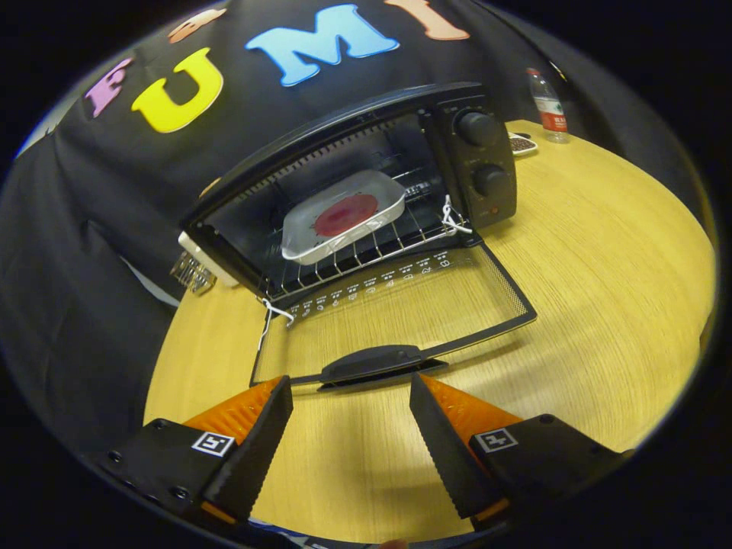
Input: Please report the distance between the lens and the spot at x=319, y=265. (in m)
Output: Approximately 0.278 m
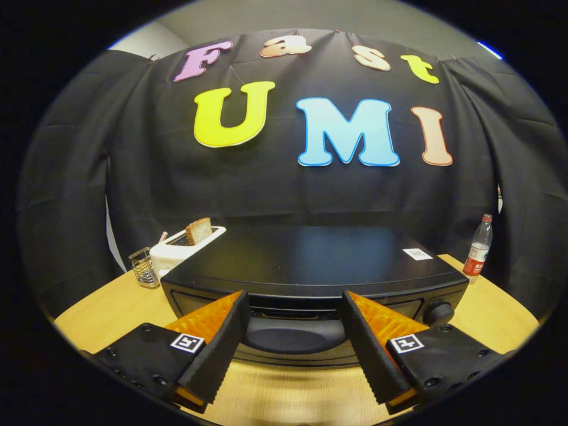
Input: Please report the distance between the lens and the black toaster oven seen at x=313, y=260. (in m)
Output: Approximately 0.209 m
